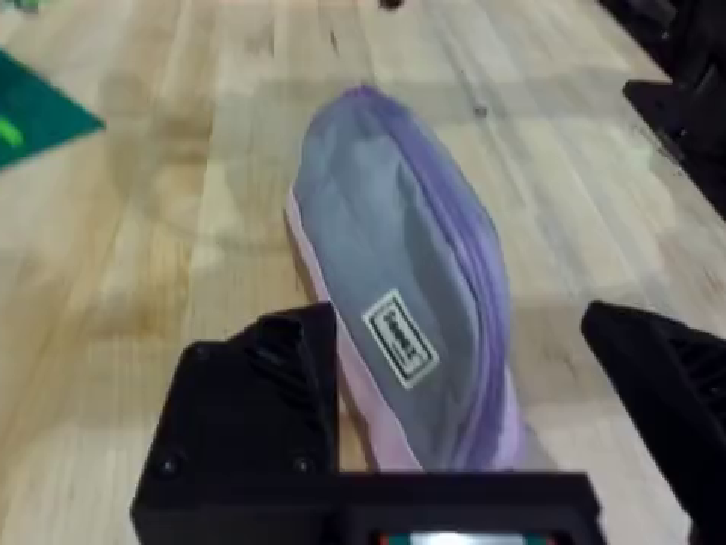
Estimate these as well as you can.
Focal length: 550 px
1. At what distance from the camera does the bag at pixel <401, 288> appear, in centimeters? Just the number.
23.6
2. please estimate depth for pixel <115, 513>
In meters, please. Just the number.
0.221
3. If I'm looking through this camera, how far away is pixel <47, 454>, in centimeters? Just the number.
23.2
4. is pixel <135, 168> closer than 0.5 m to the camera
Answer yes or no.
yes
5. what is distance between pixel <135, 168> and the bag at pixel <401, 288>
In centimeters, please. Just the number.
23.0
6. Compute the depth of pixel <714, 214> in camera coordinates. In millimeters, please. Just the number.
430
